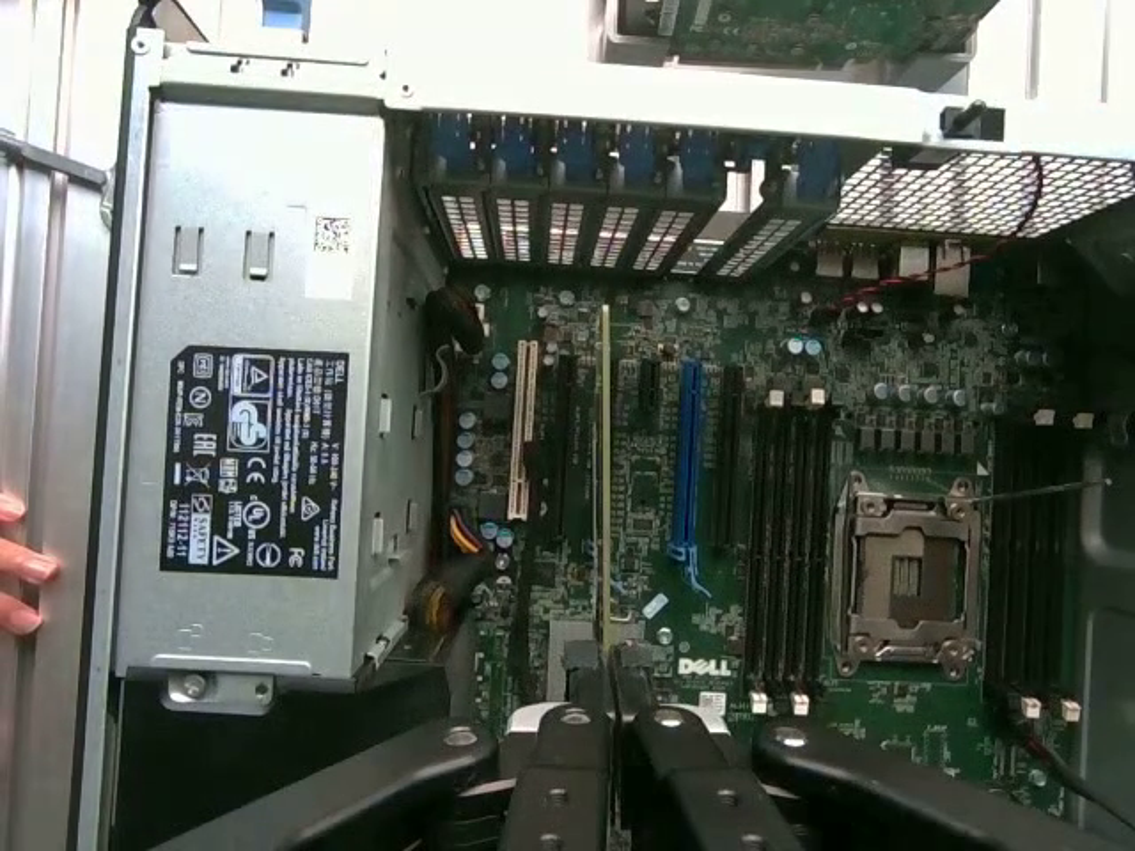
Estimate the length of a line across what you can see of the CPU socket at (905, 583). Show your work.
Physical span: about 8.3 cm
Opposite edges: (903, 662), (909, 497)
Apparent span = sqrt((909 - 903)^2 + (662 - 497)^2) = 165 px
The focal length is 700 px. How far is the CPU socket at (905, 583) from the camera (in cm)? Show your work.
Distance = focal length * physical span / apparent span = 700 * 8.3 / 165 = 35.2 cm
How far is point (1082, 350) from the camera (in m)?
0.360
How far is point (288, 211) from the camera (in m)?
0.200
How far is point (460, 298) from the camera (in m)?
0.282
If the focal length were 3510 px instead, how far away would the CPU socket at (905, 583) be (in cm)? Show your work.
Distance = focal length * physical span / apparent span = 3510 * 8.3 / 165 = 176.6 cm
